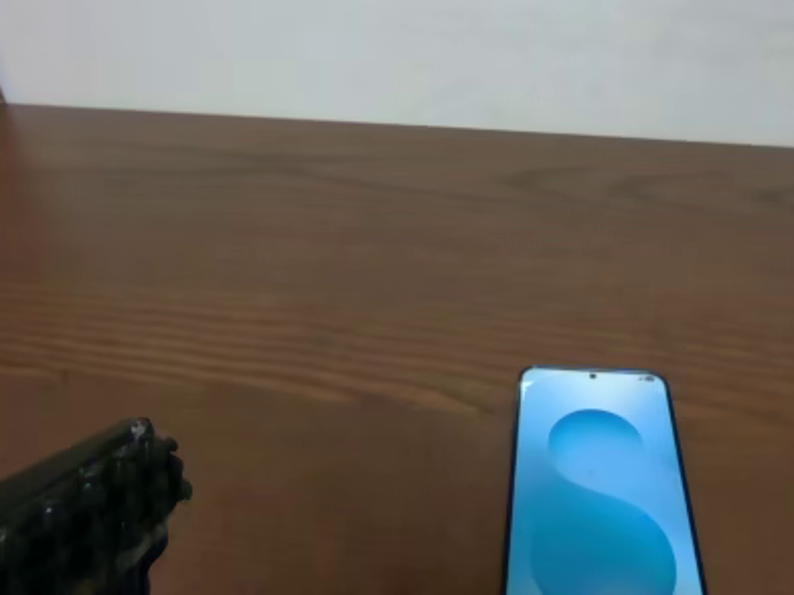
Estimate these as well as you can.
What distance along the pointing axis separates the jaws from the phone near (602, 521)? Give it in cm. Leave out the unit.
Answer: 11.4
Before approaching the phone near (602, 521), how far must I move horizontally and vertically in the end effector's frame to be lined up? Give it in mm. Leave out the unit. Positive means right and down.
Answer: 42, 147
